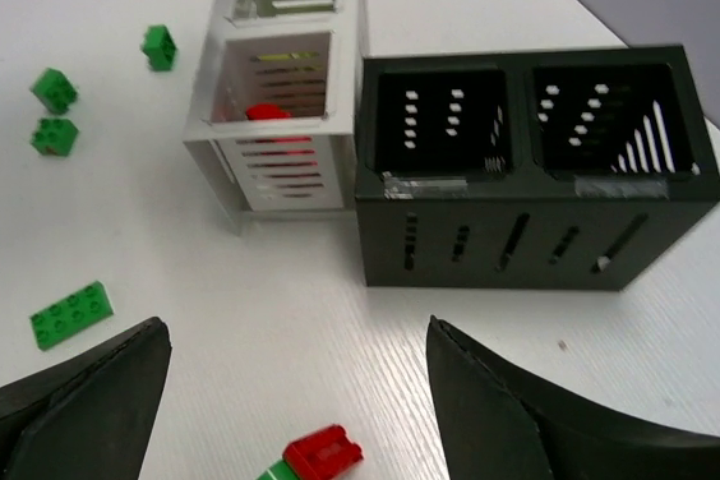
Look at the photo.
In the camera image, is it false that the lime brick at pixel (x=86, y=307) isn't on the red plastic brick at pixel (x=324, y=453)'s right?
1. yes
2. no
2.

Switching this landscape shot to portrait by rotating it 90 degrees to the right, is the lime brick at pixel (x=86, y=307) above or below the red plastic brick at pixel (x=324, y=453)?
1. below
2. above
2.

